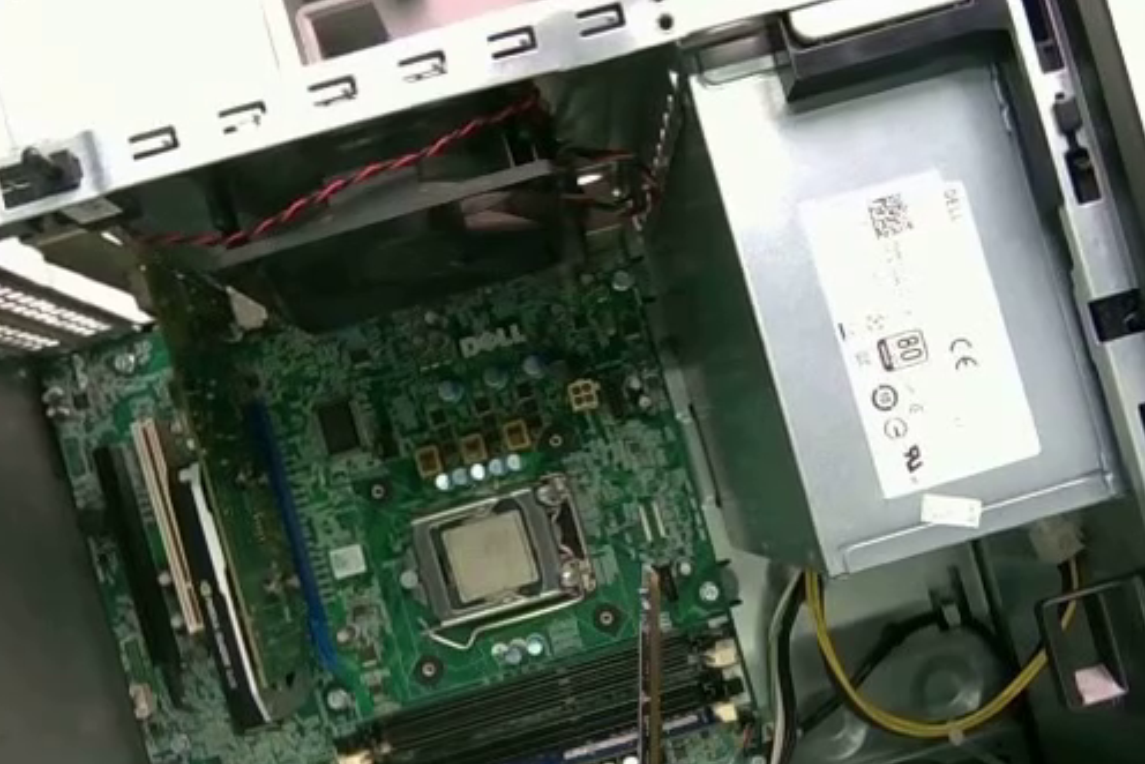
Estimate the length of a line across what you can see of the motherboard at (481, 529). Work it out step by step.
Physical size ≈ 24.3 cm
Edges: (111, 621), (691, 478)
Apparent size = √((691 − 111)² + (621 − 478)²) = 597 px
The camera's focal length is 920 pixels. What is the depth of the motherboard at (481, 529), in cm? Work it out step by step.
Depth = focal length × physical size / apparent size = 920 × 24.3 / 597 = 37.4 cm
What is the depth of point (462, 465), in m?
0.37
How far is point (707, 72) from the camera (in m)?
0.23
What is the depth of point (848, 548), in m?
0.23
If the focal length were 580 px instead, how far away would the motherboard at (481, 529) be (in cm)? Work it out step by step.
Depth = focal length × physical size / apparent size = 580 × 24.3 / 597 = 23.6 cm
